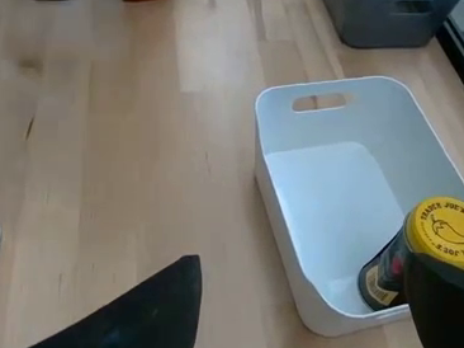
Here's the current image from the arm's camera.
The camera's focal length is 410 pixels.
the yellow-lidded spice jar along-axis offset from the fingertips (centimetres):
12.8
